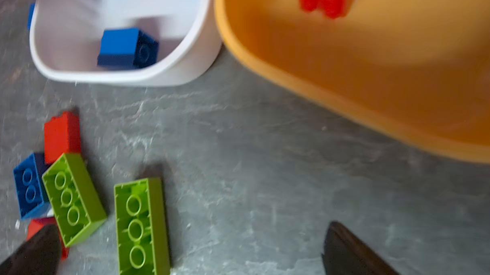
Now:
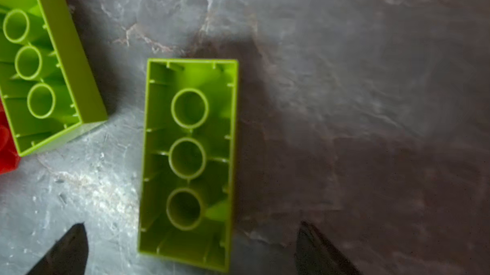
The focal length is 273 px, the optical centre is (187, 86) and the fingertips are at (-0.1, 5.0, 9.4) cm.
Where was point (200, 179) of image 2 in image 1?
[143, 240]
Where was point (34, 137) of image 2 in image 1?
[72, 235]
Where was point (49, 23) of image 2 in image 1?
[74, 176]
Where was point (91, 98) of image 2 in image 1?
[96, 208]
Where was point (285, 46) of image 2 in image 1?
[180, 162]
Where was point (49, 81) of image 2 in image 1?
[76, 204]
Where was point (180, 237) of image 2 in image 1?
[138, 273]
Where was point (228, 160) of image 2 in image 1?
[150, 227]
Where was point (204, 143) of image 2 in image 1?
[141, 221]
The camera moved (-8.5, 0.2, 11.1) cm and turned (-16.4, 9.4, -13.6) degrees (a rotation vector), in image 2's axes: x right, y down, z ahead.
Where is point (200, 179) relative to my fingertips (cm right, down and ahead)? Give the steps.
Match in image 1: (143, 240)
Lens distortion: small
Corrected for the turn = (143, 240) rotated by (16.4, -9.4, 13.6) degrees = (78, 136)
Disparity in x = 78 − 200 = -122 px
Pixels from centre = 78 − 187 = -109 px
Depth = (focal length × move right − pixels from centre × move ahead) / disparity = (273 × (-8.5) − (-109) × 11.1) / (-122) = (-2320.5 − (-1209.9)) / (-122) = -1110.6 / (-122) = 9.1 cm
Right of the camera ≈ 0.5 cm
Down from the camera ≈ 2.9 cm
Offset = (right, down, depth) − fingertips = (0.5, 2.9, 9.1) − (-0.1, 5.0, 9.4) = (0.6, -2.1, -0.3) cm
Would closing now pinch that exact spot? no
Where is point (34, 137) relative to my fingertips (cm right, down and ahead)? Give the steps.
Match in image 1: (72, 235)
Lens distortion: small
Corrected for the turn = (72, 235) rotated by (16.4, -9.4, 13.6) degrees = (6, 119)
Disparity in x = 6 − 34 = -28 px
Pixels from centre = 6 − 187 = -181 px
Depth = (focal length × move right − pixels from centre × move ahead) / disparity = (273 × (-8.5) − (-181) × 11.1) / (-28) = (-2320.5 − (-2009.1)) / (-28) = -311.4 / (-28) = 11.1 cm
Right of the camera = (x − centre x) × depth / focal length = (34 − 187) × 11.1 / 273 = -6.2 cm
Down from the camera = (y − centre y) × depth / focal length = (137 − 86) × 11.1 / 273 = 2.1 cm
Offset = (right, down, depth) − fingertips = (-6.2, 2.1, 11.1) − (-0.1, 5.0, 9.4) = (-6.1, -2.9, 1.7) cm
Would closing now pinch that exact spot? no
